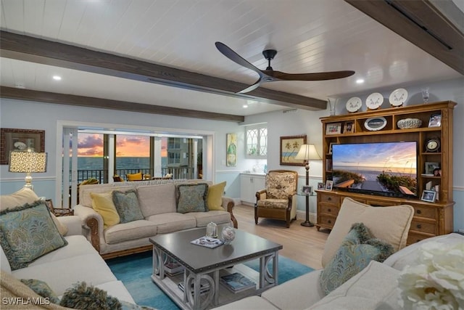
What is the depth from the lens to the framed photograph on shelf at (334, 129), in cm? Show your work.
Edges: (325, 128), (341, 128)
Physical span across the view ~ 29.1 cm
Span in pixels = 341 - 325 = 16 px
Focal length ~ 260 px
Depth = focal length * physical span / span in pixels = 260 * 29.1 / 16 = 472.9 cm
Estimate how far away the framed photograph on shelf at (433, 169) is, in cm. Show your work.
Edges: (424, 168), (440, 168)
Physical span across the view ~ 23.4 cm
Span in pixels = 440 - 424 = 16 px
Depth = focal length * physical span / span in pixels = 260 * 23.4 / 16 = 380.2 cm
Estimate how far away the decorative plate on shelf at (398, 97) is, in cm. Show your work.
Edges: (388, 97), (407, 97)
Physical span across the view ~ 28.4 cm
Span in pixels = 407 - 388 = 19 px
Depth = focal length * physical span / span in pixels = 260 * 28.4 / 19 = 388.6 cm
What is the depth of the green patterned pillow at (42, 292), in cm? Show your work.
Edges: (21, 278), (57, 304)
Physical span across the view ~ 17.9 cm
Span in pixels = sqrt((57 - 21)**2 + (304 - 278)**2) = 44 px
Depth = focal length * physical span / span in pixels = 260 * 17.9 / 44 = 105.8 cm
